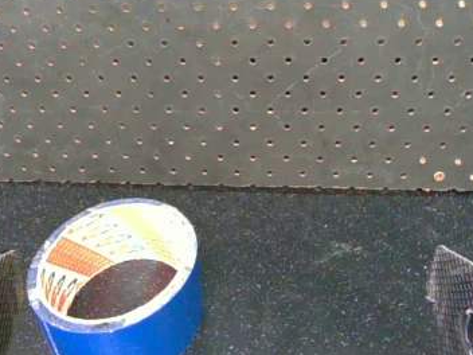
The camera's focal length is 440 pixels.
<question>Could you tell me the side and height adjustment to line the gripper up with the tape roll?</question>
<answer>7.6 centimetres left, 15.5 centimetres down</answer>
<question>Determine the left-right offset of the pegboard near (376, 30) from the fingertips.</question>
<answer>10.0 centimetres right</answer>
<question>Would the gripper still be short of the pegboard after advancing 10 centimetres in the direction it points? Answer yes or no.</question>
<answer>Yes</answer>
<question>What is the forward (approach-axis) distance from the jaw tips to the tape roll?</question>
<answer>About 12.5 centimetres</answer>
